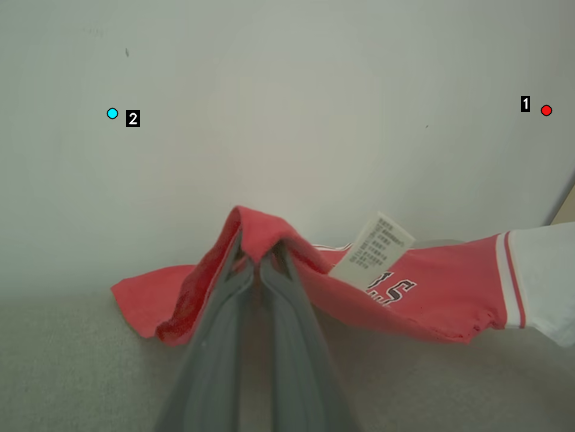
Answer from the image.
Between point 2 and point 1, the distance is 1067 mm.
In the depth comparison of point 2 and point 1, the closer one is point 2.
